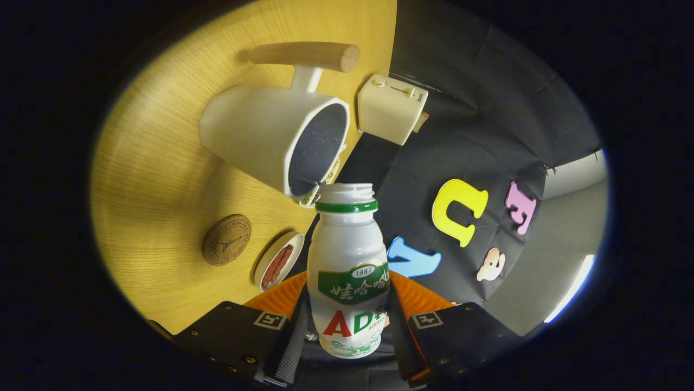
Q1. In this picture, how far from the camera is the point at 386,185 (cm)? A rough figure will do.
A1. 69 cm

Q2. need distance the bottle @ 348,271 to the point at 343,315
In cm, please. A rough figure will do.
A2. 4 cm

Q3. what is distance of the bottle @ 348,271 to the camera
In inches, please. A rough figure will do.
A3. 4 in

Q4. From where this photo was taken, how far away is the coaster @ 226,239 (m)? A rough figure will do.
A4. 0.19 m

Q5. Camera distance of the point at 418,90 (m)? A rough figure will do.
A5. 0.31 m

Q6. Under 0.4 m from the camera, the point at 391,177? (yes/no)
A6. no

